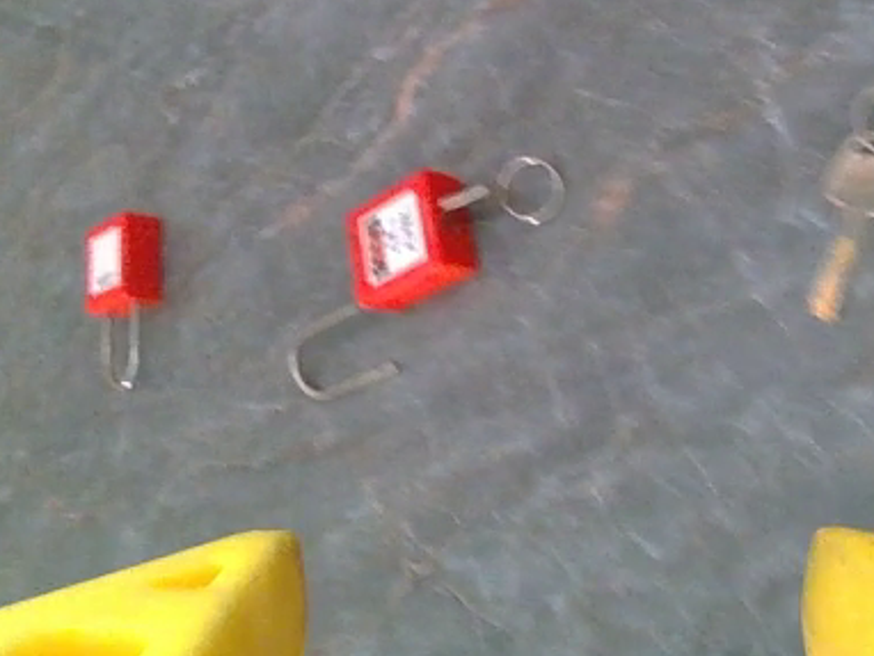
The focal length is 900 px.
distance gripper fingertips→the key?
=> 18.3 centimetres from the fingertips.
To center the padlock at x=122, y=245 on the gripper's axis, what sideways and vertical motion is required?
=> Move the gripper 21.3 centimetres to the left and 12.5 centimetres down.
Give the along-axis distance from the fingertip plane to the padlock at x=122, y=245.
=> About 32.7 centimetres, forward only.
